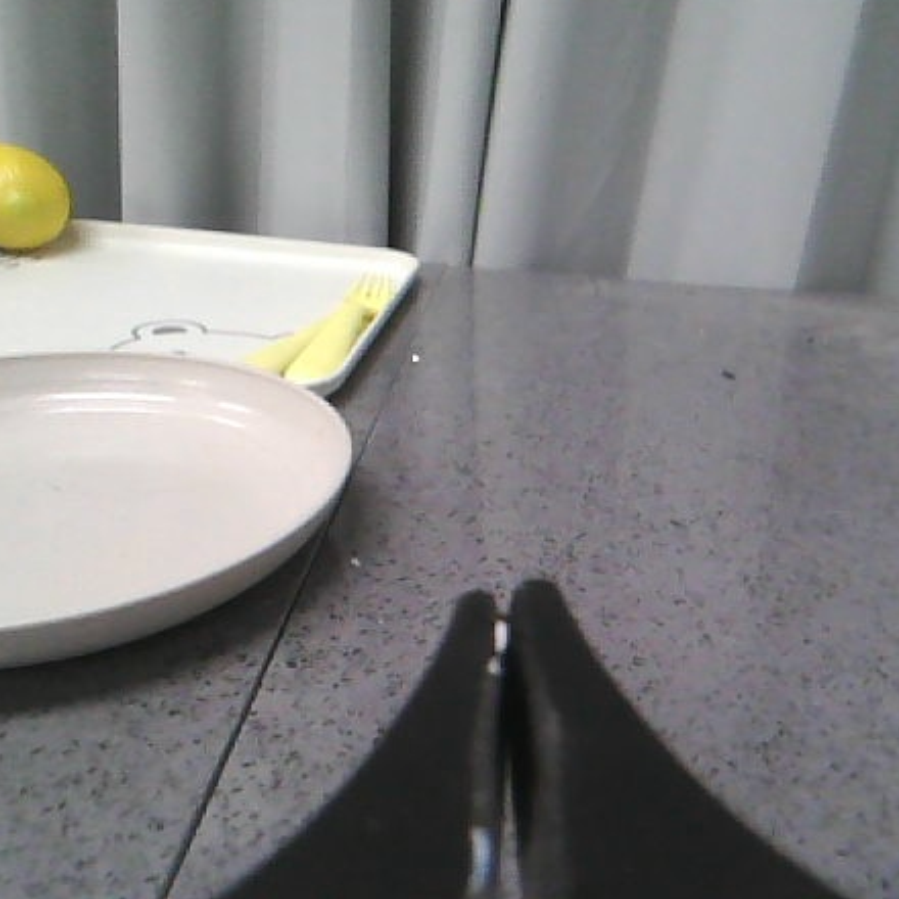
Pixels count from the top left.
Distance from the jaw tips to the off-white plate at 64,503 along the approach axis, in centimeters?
21.3 cm along the approach axis.

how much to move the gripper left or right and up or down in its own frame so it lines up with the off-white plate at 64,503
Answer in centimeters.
Move the gripper 15.5 cm left and 8.9 cm down.

